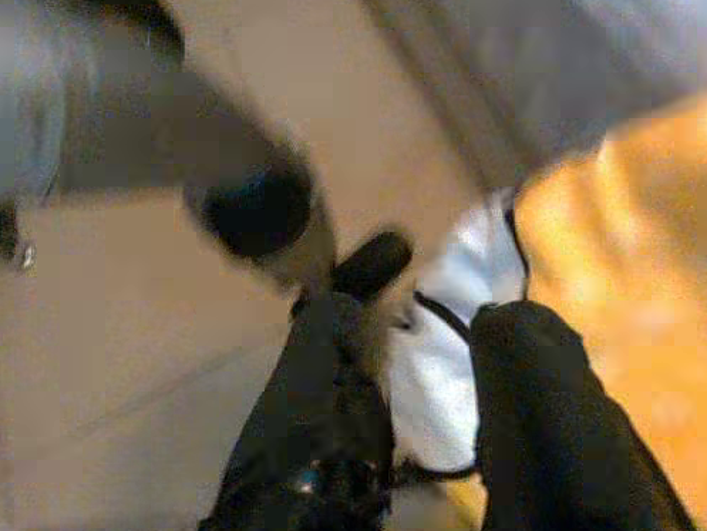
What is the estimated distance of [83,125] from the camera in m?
0.27

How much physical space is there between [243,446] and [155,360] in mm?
855

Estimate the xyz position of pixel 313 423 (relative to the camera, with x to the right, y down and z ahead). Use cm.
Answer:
(-0.5, 1.8, 6.6)

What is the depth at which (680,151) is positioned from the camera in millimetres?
186

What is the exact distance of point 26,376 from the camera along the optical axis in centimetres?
93.2

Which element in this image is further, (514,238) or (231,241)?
(231,241)

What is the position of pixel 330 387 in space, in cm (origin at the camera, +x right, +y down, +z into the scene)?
(-0.3, 1.5, 7.0)

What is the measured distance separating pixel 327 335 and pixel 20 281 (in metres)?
1.07

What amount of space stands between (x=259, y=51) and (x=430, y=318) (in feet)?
2.56

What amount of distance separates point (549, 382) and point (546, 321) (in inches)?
0.62

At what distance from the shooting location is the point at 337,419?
0.07 m

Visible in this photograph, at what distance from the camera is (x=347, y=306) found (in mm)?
88

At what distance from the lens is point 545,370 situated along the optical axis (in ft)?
0.24

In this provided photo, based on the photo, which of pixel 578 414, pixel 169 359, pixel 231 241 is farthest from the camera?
pixel 169 359

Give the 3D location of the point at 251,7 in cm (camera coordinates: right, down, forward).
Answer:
(-17.0, -42.7, 97.1)

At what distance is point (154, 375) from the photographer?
33.88 inches

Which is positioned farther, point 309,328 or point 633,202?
point 633,202

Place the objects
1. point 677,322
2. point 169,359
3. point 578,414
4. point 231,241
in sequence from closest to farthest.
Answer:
point 578,414
point 677,322
point 231,241
point 169,359

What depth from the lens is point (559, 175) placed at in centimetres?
21.6

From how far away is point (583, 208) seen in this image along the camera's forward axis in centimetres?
20.8

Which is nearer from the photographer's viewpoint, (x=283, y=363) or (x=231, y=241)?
(x=283, y=363)

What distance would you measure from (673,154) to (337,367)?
0.17m
